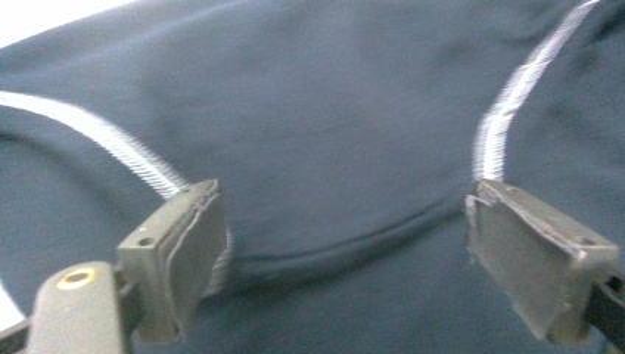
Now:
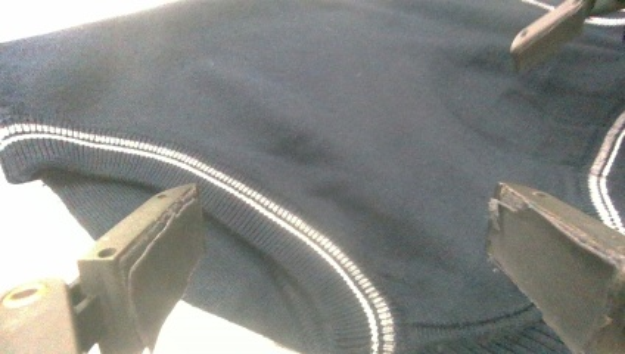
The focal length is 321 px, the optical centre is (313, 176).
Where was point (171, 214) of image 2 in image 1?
on the gripper
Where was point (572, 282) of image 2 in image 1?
on the gripper
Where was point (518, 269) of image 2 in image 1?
on the gripper
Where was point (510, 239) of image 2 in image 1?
on the gripper
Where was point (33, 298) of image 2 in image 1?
on the gripper
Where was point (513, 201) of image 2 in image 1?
on the gripper
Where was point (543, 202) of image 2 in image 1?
on the gripper
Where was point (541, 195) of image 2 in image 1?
on the gripper
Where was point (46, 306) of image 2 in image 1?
on the gripper
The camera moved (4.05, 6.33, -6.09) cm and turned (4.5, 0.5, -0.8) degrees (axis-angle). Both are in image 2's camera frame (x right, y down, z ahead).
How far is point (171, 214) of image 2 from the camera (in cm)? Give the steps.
Match in image 1: it moves with the camera, so can't triangulate
Depth by eye ≈ 8.2 cm
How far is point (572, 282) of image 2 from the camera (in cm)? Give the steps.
Match in image 1: it moves with the camera, so can't triangulate
Depth by eye ≈ 6.8 cm
